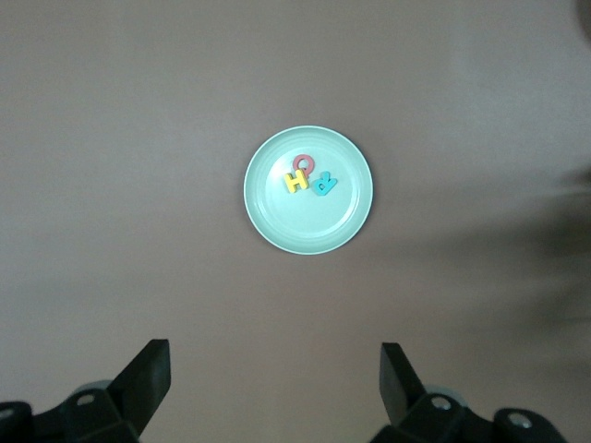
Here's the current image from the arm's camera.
the point at column 399, row 416 depth (from camera) (centimetres): 11.9
the point at column 147, row 95 depth (centimetres): 57.0
sensor-to-point at column 571, row 372 distance (centimetres): 60.1
the point at column 241, row 221 distance from lens (centimetres): 59.3
the point at column 31, row 312 depth (from camera) (centimetres): 64.2
the point at column 78, row 424 depth from viewpoint (centimetres): 9.3
